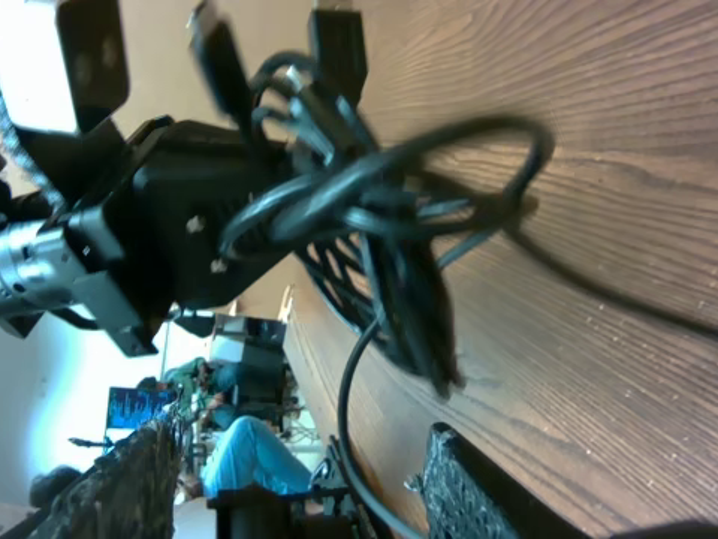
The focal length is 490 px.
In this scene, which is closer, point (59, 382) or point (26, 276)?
point (26, 276)

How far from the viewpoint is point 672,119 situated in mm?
262

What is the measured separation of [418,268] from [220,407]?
350.1cm

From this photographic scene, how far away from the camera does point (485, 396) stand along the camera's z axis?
37.0cm

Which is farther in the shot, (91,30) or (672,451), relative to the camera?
(672,451)

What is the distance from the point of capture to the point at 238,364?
11.328 ft

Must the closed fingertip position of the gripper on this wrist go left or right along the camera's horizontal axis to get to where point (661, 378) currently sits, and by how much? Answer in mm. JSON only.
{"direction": "right", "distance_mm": 155}

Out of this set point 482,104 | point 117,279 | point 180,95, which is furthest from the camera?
point 180,95

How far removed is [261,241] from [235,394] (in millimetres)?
3506

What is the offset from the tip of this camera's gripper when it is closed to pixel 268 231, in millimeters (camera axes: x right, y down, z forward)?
(-23, -48, 80)

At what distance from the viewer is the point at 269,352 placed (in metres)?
3.499

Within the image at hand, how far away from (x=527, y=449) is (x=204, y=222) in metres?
0.258

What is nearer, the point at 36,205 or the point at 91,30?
the point at 91,30

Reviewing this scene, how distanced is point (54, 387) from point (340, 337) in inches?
123.75

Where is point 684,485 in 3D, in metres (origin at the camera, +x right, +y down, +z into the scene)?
(0.145, 0.097, 0.234)

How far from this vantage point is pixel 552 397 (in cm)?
31.1

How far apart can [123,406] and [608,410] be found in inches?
113.39

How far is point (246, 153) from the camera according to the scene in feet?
0.591

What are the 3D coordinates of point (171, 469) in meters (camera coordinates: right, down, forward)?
(-0.034, 0.036, 0.084)

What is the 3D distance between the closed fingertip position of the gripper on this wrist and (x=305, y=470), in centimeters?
189.2

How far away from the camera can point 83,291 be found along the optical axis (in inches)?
6.22

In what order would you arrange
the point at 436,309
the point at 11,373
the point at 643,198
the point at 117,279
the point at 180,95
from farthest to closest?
1. the point at 11,373
2. the point at 180,95
3. the point at 643,198
4. the point at 117,279
5. the point at 436,309

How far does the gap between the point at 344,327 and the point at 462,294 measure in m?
0.277

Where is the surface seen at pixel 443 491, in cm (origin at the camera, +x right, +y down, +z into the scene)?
(1.4, 3.8, 8.4)

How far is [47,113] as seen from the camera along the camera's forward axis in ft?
0.466

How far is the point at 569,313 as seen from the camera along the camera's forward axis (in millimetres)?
307

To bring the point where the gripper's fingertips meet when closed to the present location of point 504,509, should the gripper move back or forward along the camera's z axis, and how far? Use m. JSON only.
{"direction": "back", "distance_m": 0.031}
